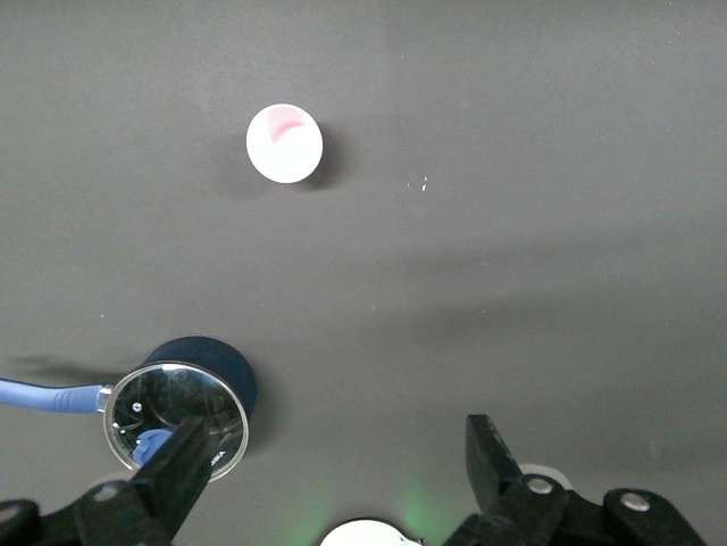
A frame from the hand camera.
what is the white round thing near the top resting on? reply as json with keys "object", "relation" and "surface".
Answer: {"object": "white round thing", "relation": "on", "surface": "grey tabletop"}
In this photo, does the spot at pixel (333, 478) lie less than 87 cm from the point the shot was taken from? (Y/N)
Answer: Y.
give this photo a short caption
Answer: robot gripper over a grey tabletop
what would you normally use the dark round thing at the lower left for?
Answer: cooking food
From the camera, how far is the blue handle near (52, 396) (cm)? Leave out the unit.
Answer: 50.4
